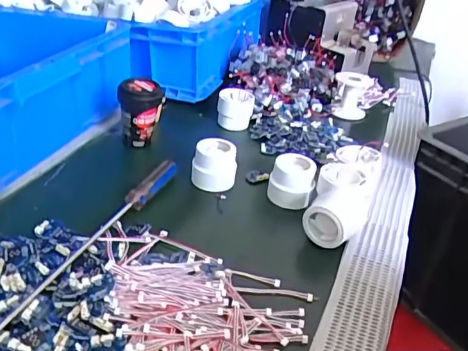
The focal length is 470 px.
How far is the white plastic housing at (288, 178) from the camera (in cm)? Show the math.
Endpoints: (292, 152), (292, 210)
Physical span ≈ 6.8 cm
Span in pixels = 210 − 152 = 58 px
Distance from the camera = focal length × physical span ÷ span in pixels = 470 × 6.8 ÷ 58 = 55.1 cm
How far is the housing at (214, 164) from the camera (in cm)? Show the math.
Endpoints: (214, 137), (214, 192)
Physical span ≈ 6.7 cm
Span in pixels = 192 − 137 = 55 px
Distance from the camera = focal length × physical span ÷ span in pixels = 470 × 6.7 ÷ 55 = 57.3 cm
